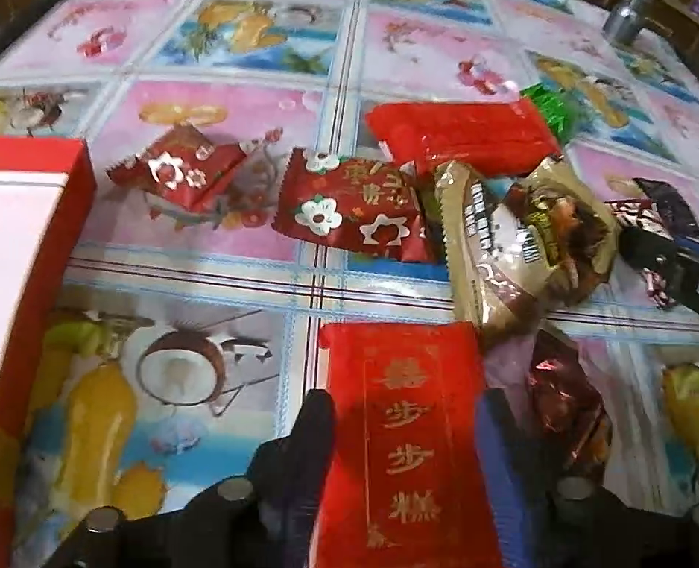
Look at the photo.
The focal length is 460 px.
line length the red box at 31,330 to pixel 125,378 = 0.040 m
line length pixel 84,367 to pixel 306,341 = 0.086 m
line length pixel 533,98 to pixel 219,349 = 0.243 m
